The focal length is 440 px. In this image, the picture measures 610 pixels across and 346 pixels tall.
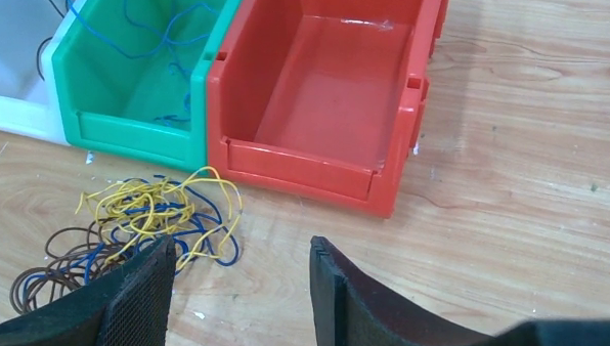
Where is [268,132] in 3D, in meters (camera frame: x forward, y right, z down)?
(0.327, -0.028, -0.030)

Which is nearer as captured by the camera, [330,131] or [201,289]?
[201,289]

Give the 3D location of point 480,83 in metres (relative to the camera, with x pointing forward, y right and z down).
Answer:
(0.325, 0.122, -0.063)

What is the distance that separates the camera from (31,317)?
75 millimetres

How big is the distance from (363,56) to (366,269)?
16.6cm

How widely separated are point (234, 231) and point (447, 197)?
5.57 inches

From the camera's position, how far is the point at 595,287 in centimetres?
25.5

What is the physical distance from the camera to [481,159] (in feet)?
0.98

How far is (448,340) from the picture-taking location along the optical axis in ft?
0.22

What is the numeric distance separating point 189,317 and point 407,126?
0.584 ft

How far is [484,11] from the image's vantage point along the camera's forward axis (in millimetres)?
354

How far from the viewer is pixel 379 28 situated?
35.8 cm

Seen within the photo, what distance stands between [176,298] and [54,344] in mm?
239

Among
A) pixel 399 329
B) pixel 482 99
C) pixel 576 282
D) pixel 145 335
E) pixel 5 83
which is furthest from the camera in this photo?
pixel 5 83

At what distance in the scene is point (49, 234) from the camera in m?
0.32

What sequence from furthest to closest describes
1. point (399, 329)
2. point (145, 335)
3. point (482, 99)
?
point (482, 99) → point (145, 335) → point (399, 329)

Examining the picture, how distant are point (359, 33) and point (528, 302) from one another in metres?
0.23

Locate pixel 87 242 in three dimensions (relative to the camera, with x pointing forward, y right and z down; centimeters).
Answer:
(28.8, -15.0, 4.8)

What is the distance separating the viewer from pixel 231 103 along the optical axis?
277 millimetres

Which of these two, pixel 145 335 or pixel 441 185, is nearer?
pixel 145 335

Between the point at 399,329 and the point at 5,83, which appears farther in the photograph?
the point at 5,83

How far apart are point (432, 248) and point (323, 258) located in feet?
0.57

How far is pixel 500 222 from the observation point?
278mm
